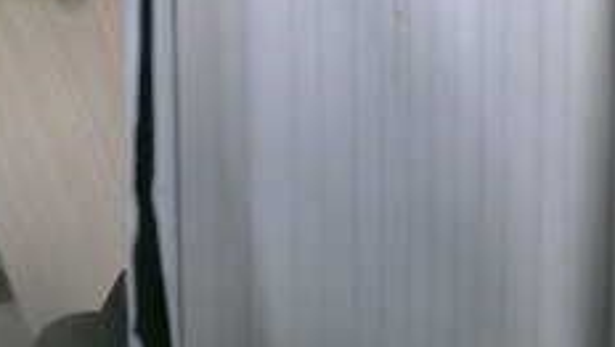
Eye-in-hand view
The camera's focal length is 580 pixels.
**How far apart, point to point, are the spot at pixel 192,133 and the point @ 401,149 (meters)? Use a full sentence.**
The actual distance between the spot at pixel 192,133 and the point @ 401,149 is close to 0.022 m.

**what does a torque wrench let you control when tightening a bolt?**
how much torque is applied

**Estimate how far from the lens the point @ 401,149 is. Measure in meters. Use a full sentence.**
Relative to the camera, the point @ 401,149 sits at a depth of 0.061 m.

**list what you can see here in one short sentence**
a big pale grey lined surface, a thin black strip, a tan wood-look surface and a dark shape in the bottom left corner.

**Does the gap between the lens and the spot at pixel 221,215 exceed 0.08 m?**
no

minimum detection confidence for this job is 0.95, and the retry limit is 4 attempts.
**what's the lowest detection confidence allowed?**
0.95

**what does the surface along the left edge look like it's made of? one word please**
wood

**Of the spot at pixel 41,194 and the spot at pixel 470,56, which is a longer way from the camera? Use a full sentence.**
Depth comparison of the spot at pixel 41,194 and the spot at pixel 470,56: the farther is the spot at pixel 41,194.

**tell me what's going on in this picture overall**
a pale grey, blurry surface with faint vertical lines fills most of the view. to its left there's a narrow black gap or strip, then a light tan surface with a wood-like grain. something dark pokes in at the bottom left corner.

